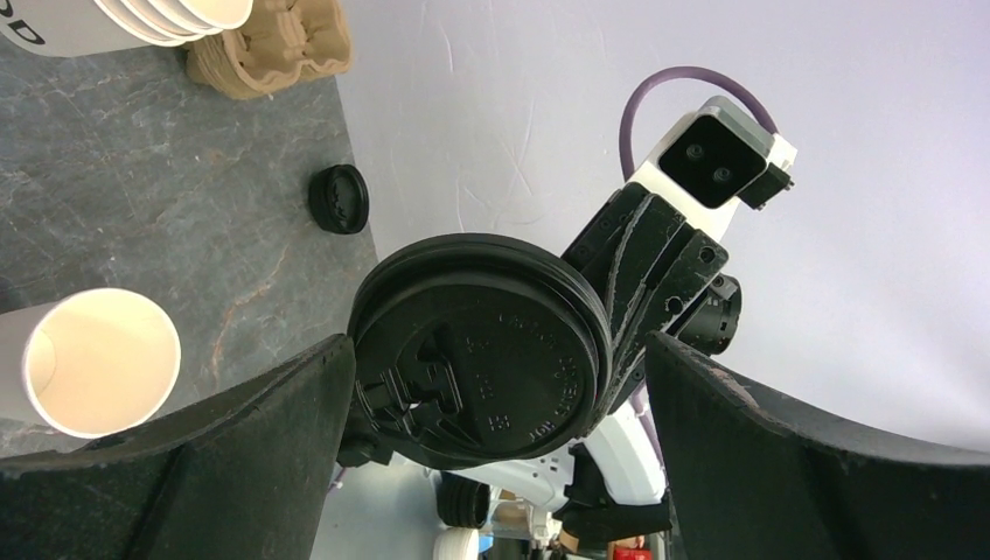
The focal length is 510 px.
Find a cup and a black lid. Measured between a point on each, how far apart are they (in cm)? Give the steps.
Cup: pixel (91, 355), depth ≈ 34.5 cm
Black lid: pixel (339, 189), depth ≈ 67.0 cm
Difference in the image plane ≈ 18.6 cm
Depth difference = 67.0 - 34.5 = 32.5 cm
Distance = √(difference in the image plane² + depth difference²) = √(18.6² + 32.5²) = 37.4 cm
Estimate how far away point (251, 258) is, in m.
0.552
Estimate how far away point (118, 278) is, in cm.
41.4
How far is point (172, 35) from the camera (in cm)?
33.6
